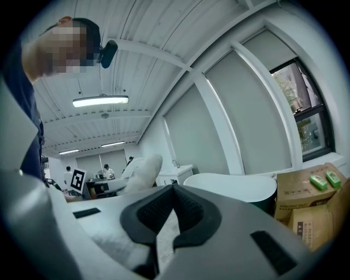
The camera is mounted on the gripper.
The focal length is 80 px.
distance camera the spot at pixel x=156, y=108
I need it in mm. Roughly 2414 mm from the viewpoint.
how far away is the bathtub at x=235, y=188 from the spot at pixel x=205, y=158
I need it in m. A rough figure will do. roughly 0.81 m
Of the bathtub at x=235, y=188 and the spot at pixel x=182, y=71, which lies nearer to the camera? Should be the bathtub at x=235, y=188.
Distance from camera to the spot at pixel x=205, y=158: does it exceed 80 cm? Yes.
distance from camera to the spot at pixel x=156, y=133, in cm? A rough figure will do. It's 297 cm away.
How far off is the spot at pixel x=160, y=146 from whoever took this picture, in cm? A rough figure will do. Depth: 285 cm.
